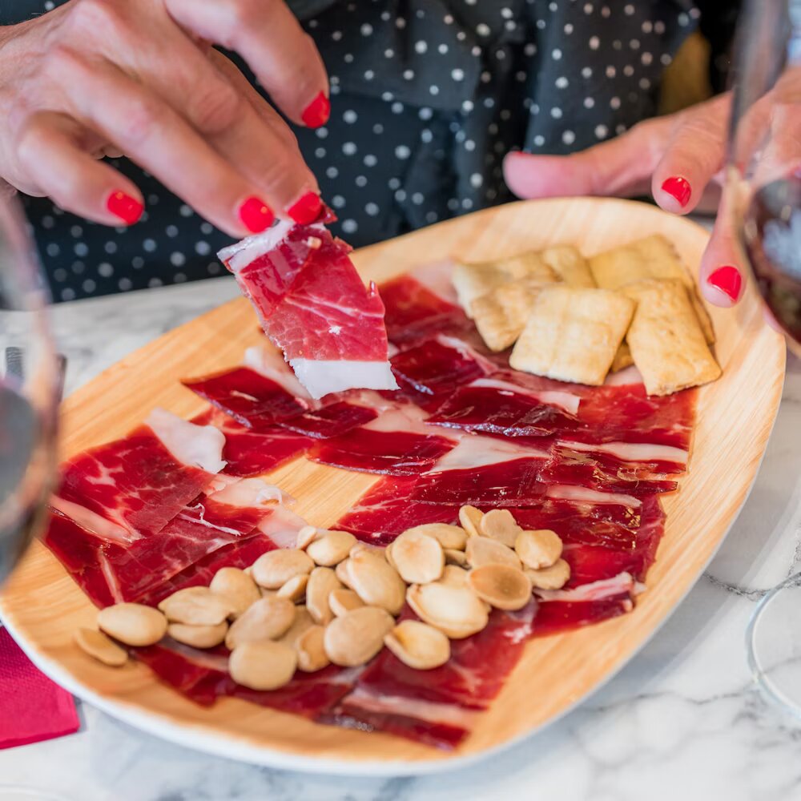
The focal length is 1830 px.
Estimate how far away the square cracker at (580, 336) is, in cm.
75.7
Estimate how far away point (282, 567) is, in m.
0.640
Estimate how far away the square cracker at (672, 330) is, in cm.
74.5
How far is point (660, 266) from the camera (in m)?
0.801
